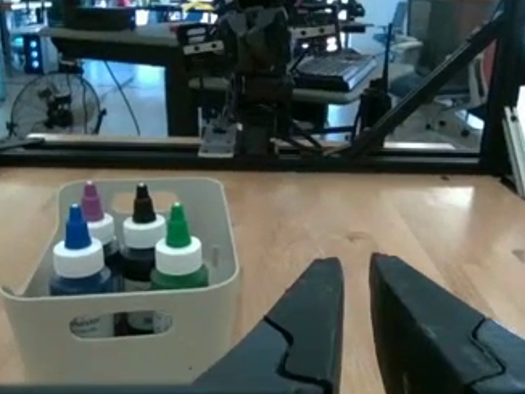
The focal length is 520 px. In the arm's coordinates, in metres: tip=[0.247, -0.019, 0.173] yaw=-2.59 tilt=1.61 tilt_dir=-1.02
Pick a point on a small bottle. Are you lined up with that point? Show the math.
Small bottle: at (81, 277)
Spot straight below the gripper: below the image
Gap right in the image ≈ -0.131 m
Gap up in the image ≈ 0.166 m
Image right, in the arm's axes = (cos(yaw), sin(yaw)) = (cos(-2.59), sin(-2.59)) = (-0.852, -0.524)
Image up, in the arm's axes = (-sin(yaw), cos(yaw)) = (0.524, -0.852)
Move = gap right * image right + gap up * image up = -0.131 * (-0.852, -0.524) + 0.166 * (0.524, -0.852) = (0.199, -0.073) m
Target = tip + move = (0.247, -0.019) + (0.199, -0.073) = (0.446, -0.092) m
Distance to move = sqrt(0.199^2 + (-0.073)^2) = 0.212 m
Lined up (within 0.02 m)? 0.212 >= 0.02, so no
